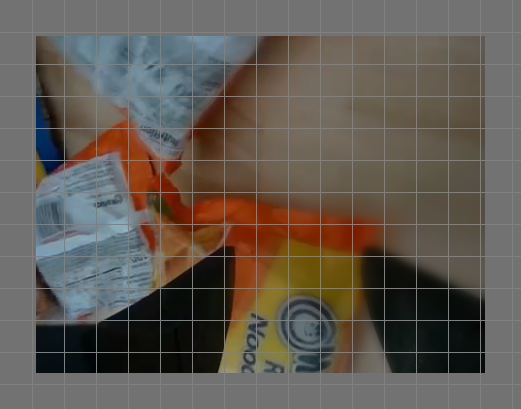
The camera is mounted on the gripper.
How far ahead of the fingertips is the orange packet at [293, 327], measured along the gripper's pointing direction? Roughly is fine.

14 mm

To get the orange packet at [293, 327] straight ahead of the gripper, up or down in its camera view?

down

